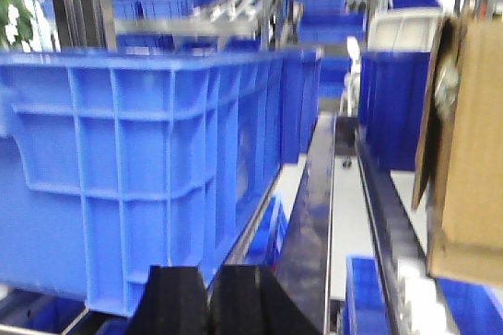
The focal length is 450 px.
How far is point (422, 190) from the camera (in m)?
0.385
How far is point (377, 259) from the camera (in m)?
0.449
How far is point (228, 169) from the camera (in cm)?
38.6
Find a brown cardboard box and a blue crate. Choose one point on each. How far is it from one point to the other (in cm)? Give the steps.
Brown cardboard box: pixel (461, 144), depth: about 32.9 cm
Blue crate: pixel (393, 82), depth: about 63.3 cm
Gap across the image: about 13.1 cm
Depth gap = 63.3 - 32.9 = 30.4 cm
Distance = sqrt(gap across the image^2 + depth gap^2) = sqrt(13.1^2 + 30.4^2) = 33.1 cm
